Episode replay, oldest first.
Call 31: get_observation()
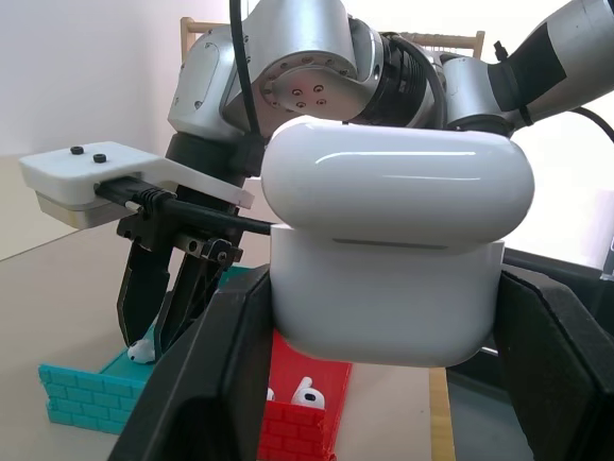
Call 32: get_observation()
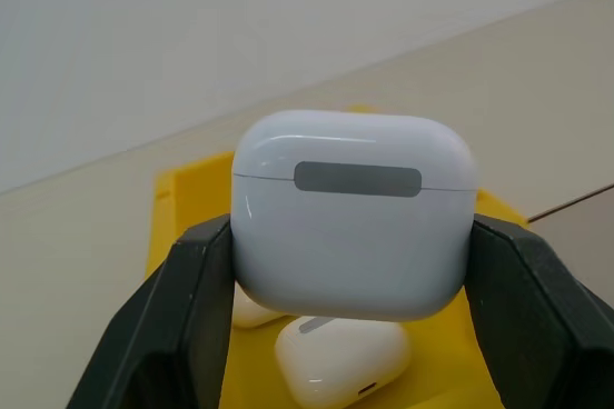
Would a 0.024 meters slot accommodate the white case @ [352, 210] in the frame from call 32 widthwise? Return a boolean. False
